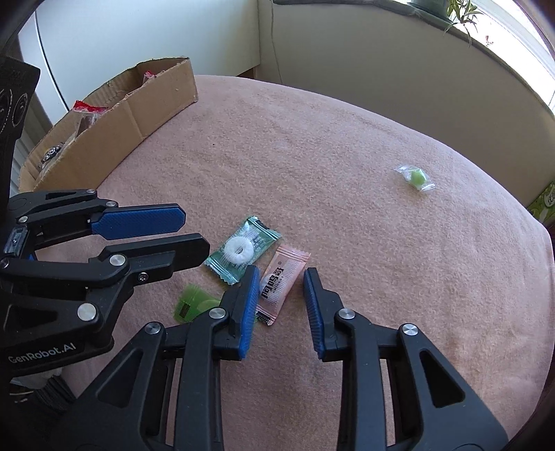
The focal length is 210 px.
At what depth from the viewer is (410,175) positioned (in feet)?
0.526

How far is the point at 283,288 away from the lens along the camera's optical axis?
119mm

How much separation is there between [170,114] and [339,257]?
0.241 m

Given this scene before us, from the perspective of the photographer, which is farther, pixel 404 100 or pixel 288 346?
pixel 404 100

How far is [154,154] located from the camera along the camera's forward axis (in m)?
0.185

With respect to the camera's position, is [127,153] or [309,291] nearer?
[309,291]

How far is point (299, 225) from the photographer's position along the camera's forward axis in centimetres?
14.3

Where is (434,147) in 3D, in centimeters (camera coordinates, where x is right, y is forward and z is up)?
(18.1, 18.9, 8.2)

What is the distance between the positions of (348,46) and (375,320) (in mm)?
647

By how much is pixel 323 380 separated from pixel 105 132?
263 millimetres

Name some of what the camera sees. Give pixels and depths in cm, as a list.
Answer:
- pink sachet [283, 277]: 12.2 cm
- bright green wrapper [193, 301]: 11.2 cm
- dark green mint packet [242, 248]: 13.0 cm
- cardboard box [138, 107]: 16.5 cm

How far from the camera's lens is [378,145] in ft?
0.614

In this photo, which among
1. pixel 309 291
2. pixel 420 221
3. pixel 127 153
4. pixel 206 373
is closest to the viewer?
pixel 206 373

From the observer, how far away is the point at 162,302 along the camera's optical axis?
0.112 metres

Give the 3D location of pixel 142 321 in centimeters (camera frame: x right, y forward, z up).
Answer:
(-8.6, 10.4, -6.5)

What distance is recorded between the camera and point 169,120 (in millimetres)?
218

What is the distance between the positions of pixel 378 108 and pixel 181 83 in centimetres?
56.5

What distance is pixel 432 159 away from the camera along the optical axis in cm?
17.8
